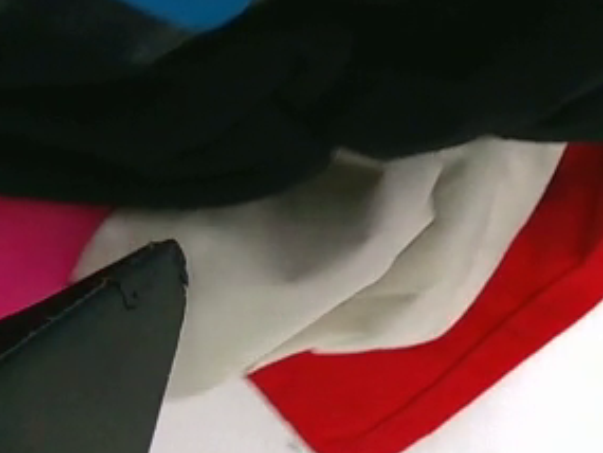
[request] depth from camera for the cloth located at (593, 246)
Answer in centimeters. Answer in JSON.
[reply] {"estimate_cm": 23.9}
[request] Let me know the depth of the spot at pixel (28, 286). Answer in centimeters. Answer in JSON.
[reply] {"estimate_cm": 16.3}
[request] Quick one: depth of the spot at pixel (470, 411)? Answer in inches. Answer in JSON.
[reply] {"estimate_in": 11.7}
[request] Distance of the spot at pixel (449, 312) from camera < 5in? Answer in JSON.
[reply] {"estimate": false}
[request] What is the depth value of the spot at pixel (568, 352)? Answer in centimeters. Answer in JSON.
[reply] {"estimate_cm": 27.9}
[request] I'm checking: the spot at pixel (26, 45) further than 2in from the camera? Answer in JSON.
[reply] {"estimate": true}
